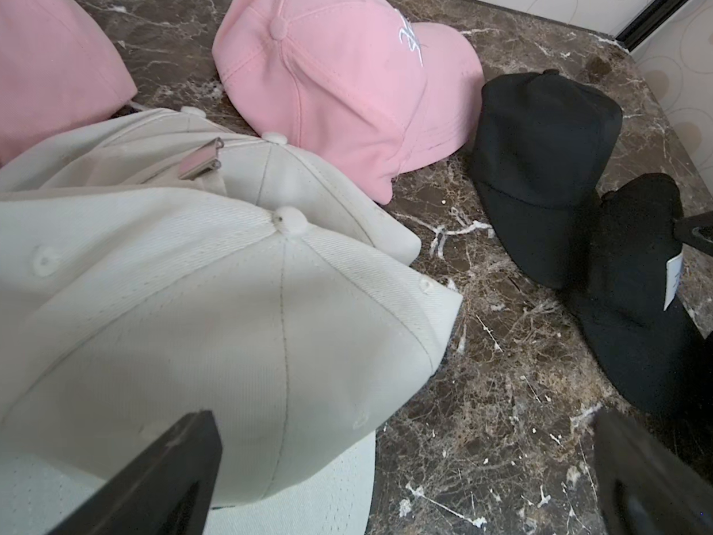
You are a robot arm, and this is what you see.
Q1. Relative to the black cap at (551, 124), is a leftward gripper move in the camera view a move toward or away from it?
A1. Away from.

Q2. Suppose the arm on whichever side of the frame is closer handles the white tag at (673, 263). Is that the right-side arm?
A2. Yes.

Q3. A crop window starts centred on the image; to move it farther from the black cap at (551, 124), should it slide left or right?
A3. Left.

